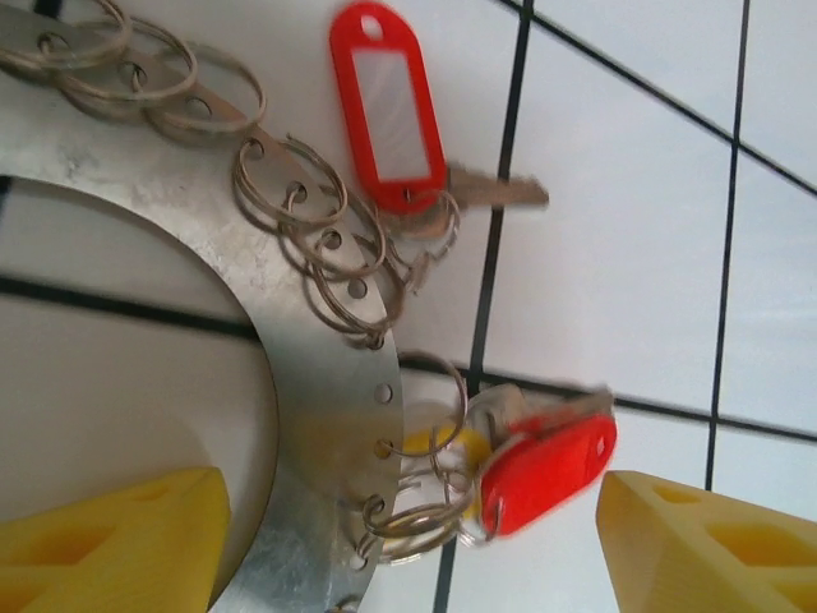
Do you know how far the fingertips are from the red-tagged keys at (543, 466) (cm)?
4.3cm.

